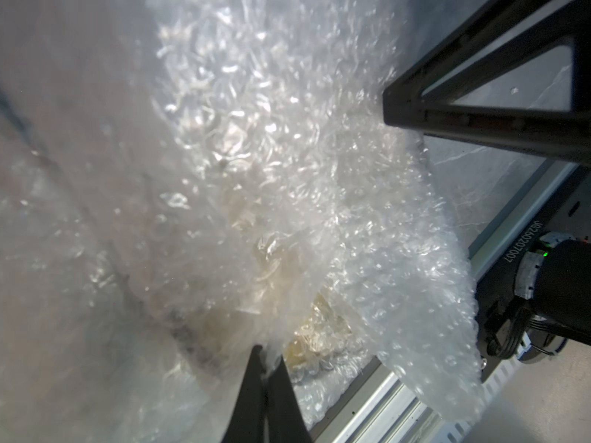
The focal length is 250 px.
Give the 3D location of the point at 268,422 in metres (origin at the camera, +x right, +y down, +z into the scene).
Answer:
(-0.007, 0.050, 0.066)

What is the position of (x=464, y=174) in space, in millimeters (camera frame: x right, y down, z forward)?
(110, -30, 178)

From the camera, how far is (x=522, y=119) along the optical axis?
0.304ft

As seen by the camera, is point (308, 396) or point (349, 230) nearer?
point (349, 230)

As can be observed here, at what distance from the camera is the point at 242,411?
6.3 centimetres

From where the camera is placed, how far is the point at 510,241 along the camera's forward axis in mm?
221

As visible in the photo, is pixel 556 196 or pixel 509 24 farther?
pixel 556 196

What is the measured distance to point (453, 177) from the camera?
0.174 m

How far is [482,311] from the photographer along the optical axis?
217 mm

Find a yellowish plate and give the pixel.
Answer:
[316,336]

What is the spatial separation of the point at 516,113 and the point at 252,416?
0.398ft

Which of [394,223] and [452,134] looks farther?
[394,223]

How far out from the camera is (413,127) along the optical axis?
0.359ft

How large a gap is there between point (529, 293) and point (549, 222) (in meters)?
0.061

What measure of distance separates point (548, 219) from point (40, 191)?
0.334 metres

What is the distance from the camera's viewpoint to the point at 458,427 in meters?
0.243

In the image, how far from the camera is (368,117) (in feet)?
0.377

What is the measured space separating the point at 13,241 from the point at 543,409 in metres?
0.473
